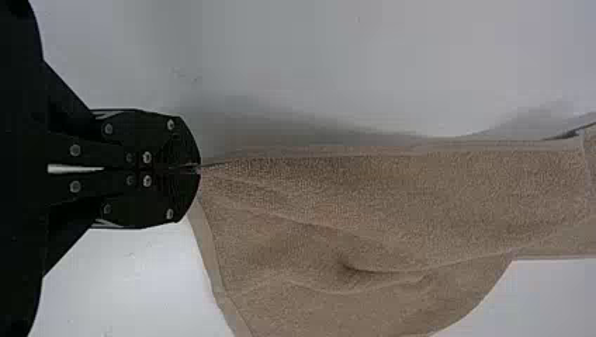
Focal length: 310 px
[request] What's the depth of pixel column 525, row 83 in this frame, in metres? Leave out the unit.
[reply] 0.264
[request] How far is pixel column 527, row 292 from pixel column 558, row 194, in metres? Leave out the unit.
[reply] 0.180
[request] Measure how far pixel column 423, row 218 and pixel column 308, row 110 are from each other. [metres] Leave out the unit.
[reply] 0.151
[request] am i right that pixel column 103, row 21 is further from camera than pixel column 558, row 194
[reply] No
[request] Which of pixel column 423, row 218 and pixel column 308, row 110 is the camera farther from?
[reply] pixel column 423, row 218
